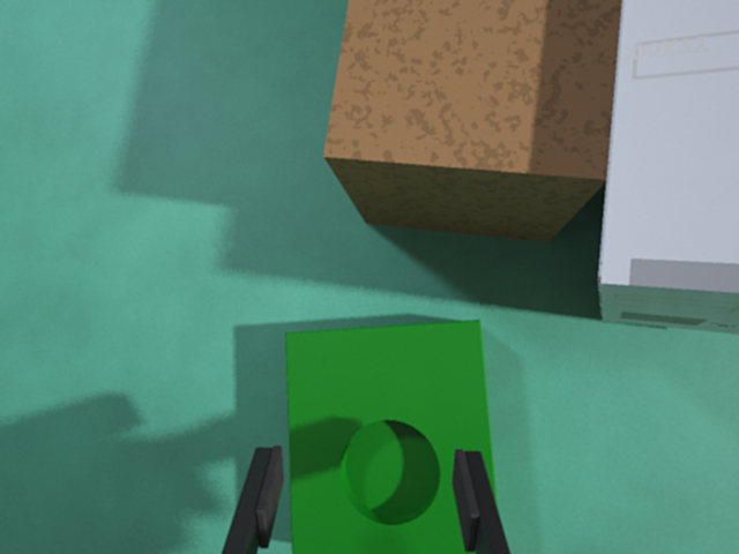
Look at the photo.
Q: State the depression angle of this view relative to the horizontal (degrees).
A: 78 deg
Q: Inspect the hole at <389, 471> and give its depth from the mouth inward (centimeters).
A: 0.8cm
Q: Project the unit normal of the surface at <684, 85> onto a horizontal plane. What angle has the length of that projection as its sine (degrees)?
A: 17 deg
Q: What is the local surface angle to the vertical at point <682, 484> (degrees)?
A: 90 deg
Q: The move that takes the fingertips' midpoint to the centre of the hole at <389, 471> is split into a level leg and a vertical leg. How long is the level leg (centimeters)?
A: 0.8cm
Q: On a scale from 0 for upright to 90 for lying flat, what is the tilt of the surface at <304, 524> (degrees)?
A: 90 deg
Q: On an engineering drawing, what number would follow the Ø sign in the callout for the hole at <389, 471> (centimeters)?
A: 3.0cm
